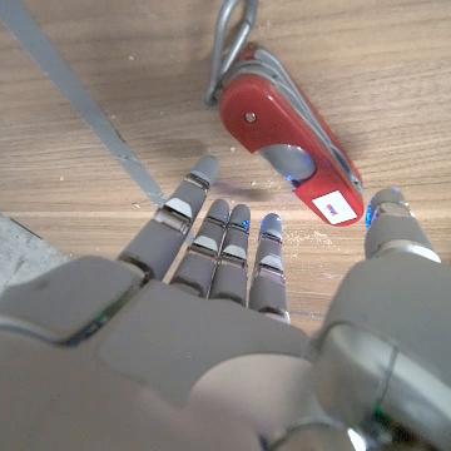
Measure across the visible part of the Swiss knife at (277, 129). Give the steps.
Real size ≈ 12.0 cm
Edges: (216, 26), (334, 224)
Apparent size = √((334 − 216)² + (224 − 26)²) = 230 px
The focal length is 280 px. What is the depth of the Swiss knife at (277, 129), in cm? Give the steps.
Distance = focal length × real size / apparent size = 280 × 12.0 / 230 = 14.6 cm
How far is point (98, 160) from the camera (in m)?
0.215
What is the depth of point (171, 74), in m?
0.146
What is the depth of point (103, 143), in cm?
19.8
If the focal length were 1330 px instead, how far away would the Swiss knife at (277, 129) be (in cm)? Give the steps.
Distance = focal length × real size / apparent size = 1330 × 12.0 / 230 = 69.4 cm
